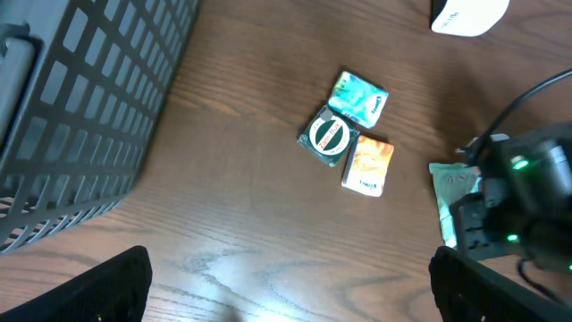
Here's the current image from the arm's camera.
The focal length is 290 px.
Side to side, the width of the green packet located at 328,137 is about 64 mm.
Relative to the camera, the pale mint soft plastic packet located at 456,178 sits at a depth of 418 mm.
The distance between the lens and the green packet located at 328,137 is 400 mm.
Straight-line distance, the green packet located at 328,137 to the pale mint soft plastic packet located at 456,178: 198 mm.
